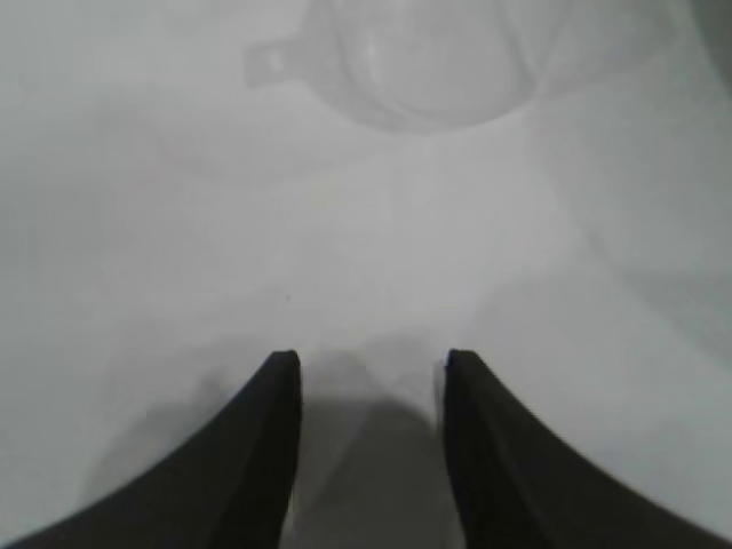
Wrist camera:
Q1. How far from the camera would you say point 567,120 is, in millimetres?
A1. 169

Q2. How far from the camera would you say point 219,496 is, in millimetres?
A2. 70

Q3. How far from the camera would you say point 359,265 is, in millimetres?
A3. 154

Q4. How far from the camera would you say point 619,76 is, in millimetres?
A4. 174

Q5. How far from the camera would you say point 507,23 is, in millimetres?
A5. 184

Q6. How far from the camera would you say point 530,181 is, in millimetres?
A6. 162

